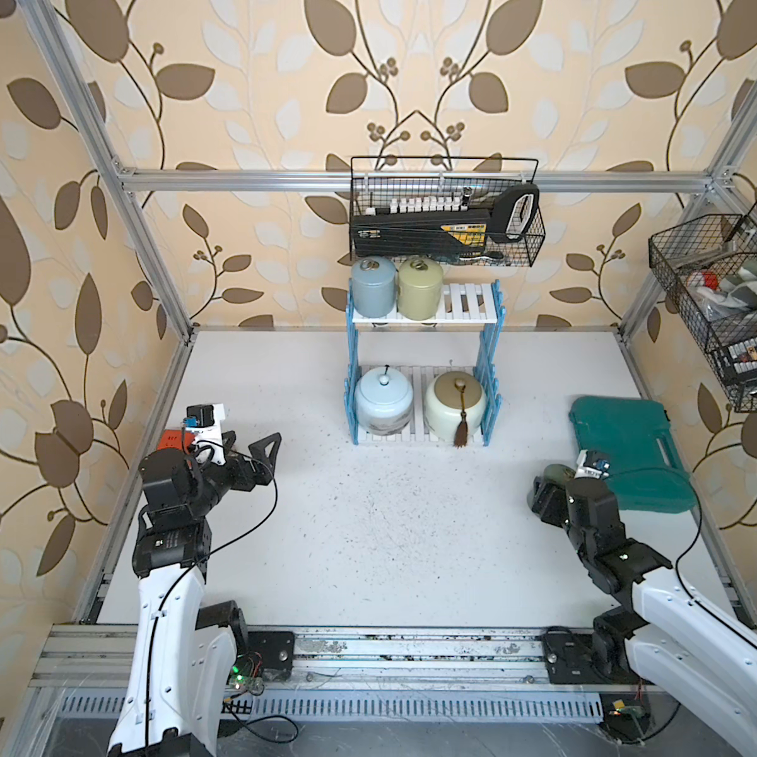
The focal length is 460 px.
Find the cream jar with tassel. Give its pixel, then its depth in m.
(454, 399), 0.937 m
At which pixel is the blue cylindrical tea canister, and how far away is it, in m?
(374, 278), 0.812 m
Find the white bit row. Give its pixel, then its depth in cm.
(430, 204), 84.4 cm
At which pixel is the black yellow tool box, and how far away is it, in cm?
(438, 233), 84.0 cm
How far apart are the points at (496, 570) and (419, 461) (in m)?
0.258
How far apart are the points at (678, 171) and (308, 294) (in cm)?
84.4
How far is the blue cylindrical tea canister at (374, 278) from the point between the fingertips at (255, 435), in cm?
33.9
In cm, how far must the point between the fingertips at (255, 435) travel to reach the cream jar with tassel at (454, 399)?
39.4
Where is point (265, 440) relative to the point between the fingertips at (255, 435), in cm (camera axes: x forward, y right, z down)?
-6.4, 3.3, -0.1
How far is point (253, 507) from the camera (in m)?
1.143
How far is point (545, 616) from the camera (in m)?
0.799
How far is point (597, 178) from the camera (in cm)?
92.1
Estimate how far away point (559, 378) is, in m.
1.237
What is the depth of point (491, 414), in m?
0.955
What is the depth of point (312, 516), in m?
0.913
